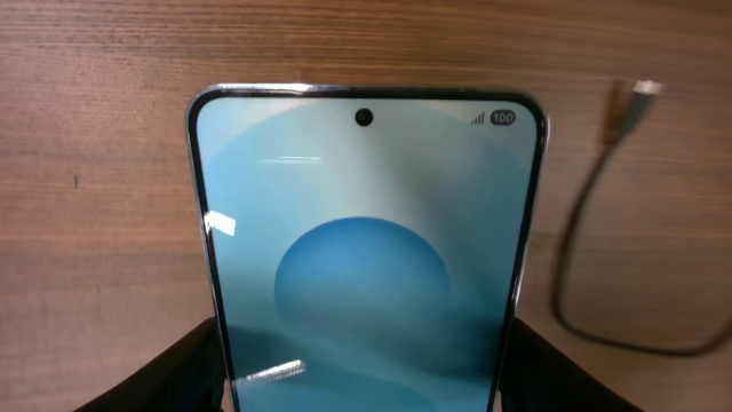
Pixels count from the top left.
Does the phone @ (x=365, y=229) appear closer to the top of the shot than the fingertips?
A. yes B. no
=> A
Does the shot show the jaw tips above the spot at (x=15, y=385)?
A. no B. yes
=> B
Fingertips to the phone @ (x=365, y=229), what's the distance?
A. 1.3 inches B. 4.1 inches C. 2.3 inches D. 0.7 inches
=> A
